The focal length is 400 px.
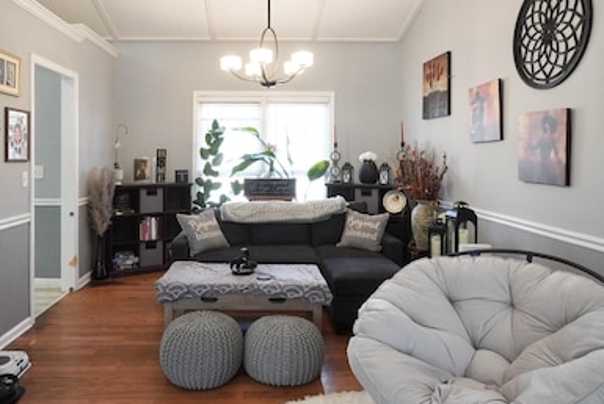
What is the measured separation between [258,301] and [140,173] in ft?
9.72

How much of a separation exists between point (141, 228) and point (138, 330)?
5.77 feet

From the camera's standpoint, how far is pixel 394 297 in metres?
2.11

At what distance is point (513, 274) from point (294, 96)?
386cm

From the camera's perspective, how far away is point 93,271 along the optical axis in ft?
14.8

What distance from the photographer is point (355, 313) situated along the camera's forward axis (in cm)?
340

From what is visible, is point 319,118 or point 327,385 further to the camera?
point 319,118

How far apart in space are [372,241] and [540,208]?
1.57 m

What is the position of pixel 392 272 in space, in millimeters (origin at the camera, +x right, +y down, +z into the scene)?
(716, 551, 3421)

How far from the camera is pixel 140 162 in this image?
5.10 meters

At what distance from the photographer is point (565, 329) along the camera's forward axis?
6.24 feet

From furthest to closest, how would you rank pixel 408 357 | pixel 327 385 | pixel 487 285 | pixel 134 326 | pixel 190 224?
pixel 190 224, pixel 134 326, pixel 327 385, pixel 487 285, pixel 408 357

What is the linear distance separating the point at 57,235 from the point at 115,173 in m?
0.92

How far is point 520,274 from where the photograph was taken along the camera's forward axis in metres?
2.24

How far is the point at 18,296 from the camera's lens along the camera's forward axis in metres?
3.14

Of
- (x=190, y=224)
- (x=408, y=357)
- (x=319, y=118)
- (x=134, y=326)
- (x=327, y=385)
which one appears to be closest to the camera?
(x=408, y=357)

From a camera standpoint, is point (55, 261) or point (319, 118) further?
point (319, 118)

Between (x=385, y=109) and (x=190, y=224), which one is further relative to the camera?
(x=385, y=109)

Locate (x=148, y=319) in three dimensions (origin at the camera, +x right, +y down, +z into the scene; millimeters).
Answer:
(-1363, 1014, 3508)

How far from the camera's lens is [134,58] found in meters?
5.09

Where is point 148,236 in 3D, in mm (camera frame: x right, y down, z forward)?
(-1913, 409, 4824)

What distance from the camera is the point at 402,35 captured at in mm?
5316

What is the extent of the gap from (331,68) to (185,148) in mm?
2307
